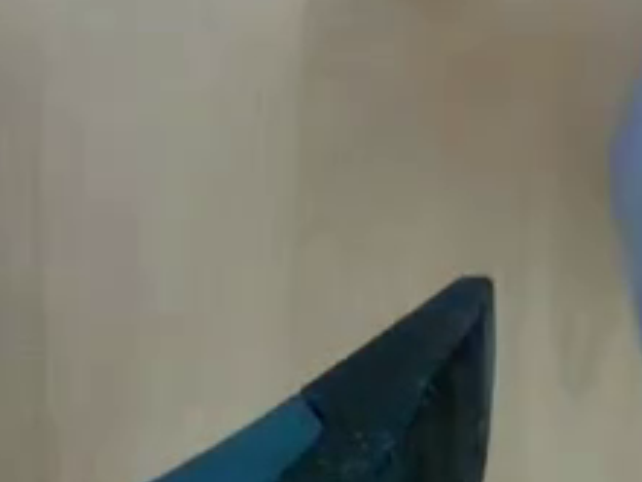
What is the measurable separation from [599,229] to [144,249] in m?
0.089

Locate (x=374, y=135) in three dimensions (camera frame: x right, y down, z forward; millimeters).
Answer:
(11, -20, 186)

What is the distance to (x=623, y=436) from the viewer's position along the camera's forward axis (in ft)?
0.657

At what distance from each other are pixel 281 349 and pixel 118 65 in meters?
0.063

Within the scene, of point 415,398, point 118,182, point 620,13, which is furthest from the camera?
point 118,182

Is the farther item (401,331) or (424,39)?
(424,39)

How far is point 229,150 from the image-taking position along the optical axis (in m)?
0.190

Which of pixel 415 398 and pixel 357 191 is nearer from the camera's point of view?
pixel 415 398

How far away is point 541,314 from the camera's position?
0.194 m

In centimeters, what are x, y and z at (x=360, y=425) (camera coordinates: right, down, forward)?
(0.3, 1.3, 7.2)

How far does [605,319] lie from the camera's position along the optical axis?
192 mm

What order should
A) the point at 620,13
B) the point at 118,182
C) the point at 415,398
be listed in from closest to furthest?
the point at 415,398, the point at 620,13, the point at 118,182

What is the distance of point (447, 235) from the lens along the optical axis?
0.625 ft

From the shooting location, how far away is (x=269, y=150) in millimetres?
189

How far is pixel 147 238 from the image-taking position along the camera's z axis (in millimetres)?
197

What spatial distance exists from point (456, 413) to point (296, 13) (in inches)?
4.45

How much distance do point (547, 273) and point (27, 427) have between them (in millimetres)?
108

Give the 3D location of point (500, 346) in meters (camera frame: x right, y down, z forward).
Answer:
(0.037, 0.022, 0.197)

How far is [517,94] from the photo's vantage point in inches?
7.10

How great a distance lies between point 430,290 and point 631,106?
55 mm

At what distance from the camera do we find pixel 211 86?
0.187m

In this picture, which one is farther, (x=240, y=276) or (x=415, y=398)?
(x=240, y=276)
